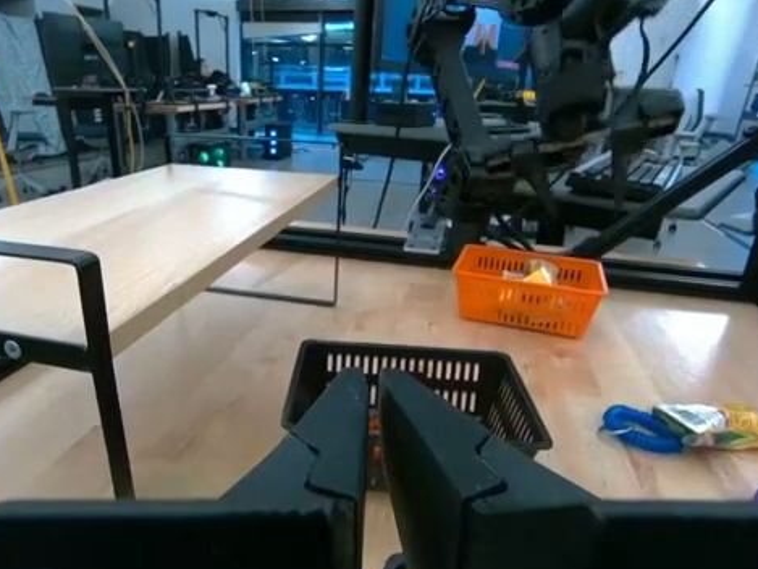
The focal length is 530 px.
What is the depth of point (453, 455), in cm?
6.9
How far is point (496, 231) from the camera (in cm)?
75.5
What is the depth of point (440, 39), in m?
0.726
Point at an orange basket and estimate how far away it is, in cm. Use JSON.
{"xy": [508, 303], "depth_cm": 54.4}
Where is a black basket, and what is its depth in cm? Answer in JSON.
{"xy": [472, 377], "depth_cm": 39.3}
